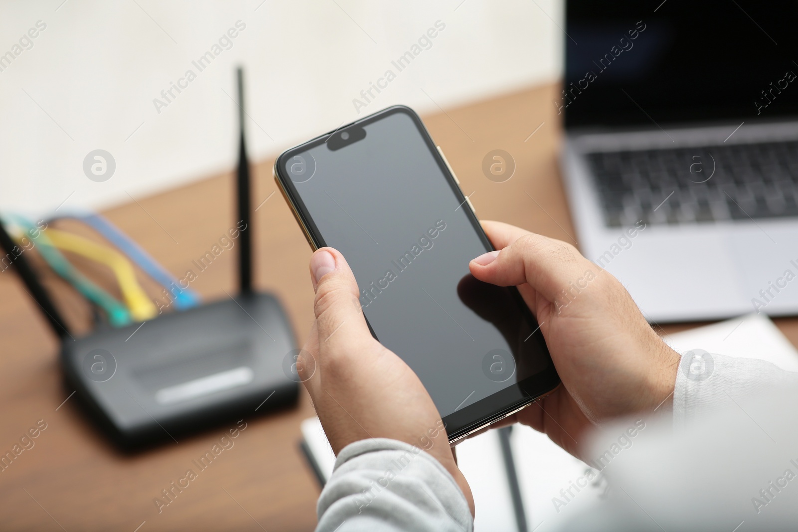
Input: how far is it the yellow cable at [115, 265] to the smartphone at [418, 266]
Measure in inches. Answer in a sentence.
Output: The straight-line distance between the yellow cable at [115, 265] and the smartphone at [418, 266] is 8.2 in.
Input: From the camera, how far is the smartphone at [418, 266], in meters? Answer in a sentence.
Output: Along the camera's viewing axis, the smartphone at [418, 266] is 0.416 m out.
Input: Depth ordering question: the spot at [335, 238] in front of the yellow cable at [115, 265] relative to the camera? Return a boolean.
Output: True
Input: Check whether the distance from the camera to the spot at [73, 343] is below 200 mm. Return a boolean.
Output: False
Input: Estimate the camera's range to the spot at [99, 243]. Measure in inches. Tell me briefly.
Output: The spot at [99, 243] is at a depth of 21.1 in.
